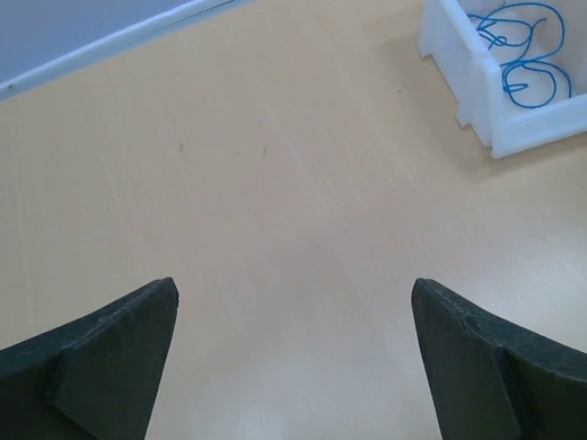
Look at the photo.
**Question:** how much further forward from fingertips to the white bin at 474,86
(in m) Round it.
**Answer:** 0.24

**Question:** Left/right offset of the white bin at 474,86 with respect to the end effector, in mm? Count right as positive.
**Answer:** 141

